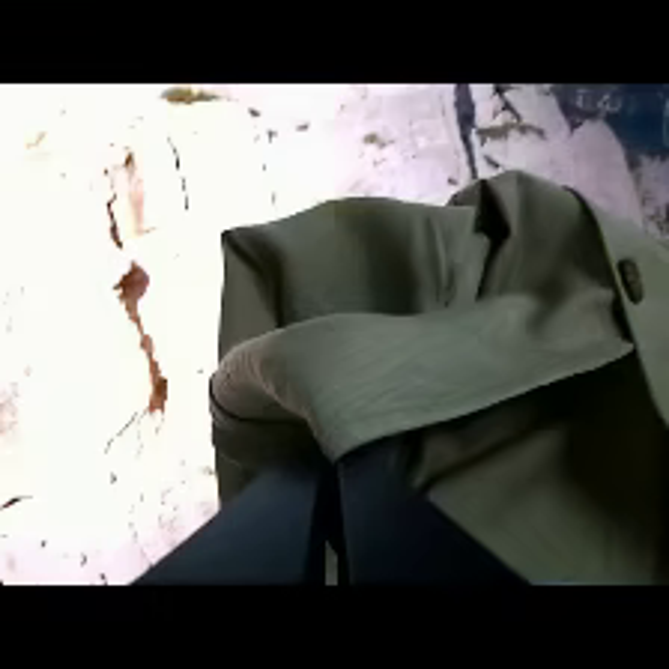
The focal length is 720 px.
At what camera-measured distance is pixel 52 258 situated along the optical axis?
0.26 m

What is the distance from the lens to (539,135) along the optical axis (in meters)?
0.32

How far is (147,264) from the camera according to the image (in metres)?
0.28

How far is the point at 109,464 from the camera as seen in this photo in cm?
27.8

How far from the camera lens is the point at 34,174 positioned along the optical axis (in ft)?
0.84

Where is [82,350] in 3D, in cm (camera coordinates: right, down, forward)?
(-8.6, 0.2, 27.0)

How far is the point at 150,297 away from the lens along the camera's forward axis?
276mm

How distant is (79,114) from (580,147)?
221 millimetres

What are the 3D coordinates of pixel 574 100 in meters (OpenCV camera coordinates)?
(0.121, -0.112, 0.329)

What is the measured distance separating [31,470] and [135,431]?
0.132 feet

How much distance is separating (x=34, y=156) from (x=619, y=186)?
0.26m

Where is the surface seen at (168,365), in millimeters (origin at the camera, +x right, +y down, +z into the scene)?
(-56, 8, 282)

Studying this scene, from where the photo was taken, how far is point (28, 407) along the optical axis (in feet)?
0.87

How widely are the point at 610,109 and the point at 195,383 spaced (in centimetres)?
23.2

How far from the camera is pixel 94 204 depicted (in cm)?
26.6

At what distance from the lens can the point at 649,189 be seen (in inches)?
13.88

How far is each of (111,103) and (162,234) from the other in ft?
0.17

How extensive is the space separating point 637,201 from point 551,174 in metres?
0.06
